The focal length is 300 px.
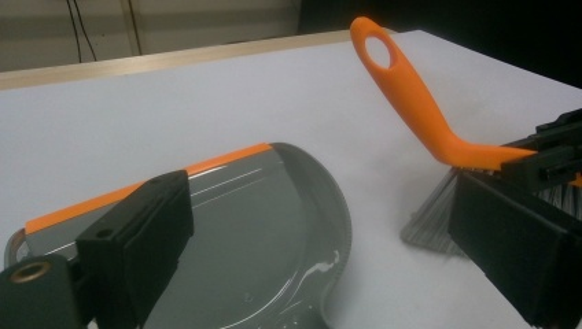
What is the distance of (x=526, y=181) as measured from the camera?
181 millimetres

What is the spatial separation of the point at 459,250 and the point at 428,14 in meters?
1.043

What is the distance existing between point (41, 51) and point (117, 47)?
0.259 metres

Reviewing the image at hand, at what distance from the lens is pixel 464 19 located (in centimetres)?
88.7

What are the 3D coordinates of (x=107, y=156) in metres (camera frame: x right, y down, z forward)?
(-0.146, -0.006, 0.237)

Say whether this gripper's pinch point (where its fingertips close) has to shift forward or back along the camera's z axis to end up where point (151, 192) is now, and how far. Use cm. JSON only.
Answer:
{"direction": "back", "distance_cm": 3.9}

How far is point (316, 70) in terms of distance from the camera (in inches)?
16.40

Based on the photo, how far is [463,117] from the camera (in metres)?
0.361

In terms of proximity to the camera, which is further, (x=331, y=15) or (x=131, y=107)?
(x=331, y=15)

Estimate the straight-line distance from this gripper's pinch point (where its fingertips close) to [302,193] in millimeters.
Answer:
110

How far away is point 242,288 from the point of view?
16.7 cm

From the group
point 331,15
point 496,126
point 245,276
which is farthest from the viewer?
point 331,15

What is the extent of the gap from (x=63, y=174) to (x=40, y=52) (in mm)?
1220

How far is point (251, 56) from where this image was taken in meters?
0.426

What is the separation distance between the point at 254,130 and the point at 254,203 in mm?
95

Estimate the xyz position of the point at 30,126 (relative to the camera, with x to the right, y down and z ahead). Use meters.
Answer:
(-0.223, -0.032, 0.253)

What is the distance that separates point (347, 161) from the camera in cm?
26.9

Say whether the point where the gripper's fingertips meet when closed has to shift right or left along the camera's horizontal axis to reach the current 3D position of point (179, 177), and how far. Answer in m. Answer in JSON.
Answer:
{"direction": "left", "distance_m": 0.042}

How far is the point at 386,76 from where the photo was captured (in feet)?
0.575

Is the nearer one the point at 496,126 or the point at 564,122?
the point at 564,122

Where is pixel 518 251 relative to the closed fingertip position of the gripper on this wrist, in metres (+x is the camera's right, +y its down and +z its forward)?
(0.042, 0.014, -0.044)

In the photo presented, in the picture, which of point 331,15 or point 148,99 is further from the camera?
point 331,15

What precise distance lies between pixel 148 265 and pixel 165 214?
0.012m

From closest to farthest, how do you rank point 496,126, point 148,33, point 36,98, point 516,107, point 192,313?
1. point 192,313
2. point 36,98
3. point 496,126
4. point 516,107
5. point 148,33

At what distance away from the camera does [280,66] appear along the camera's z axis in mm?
413

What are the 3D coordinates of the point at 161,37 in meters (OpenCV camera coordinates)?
(-0.595, -0.586, 1.367)

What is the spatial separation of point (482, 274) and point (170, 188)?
20.9 centimetres
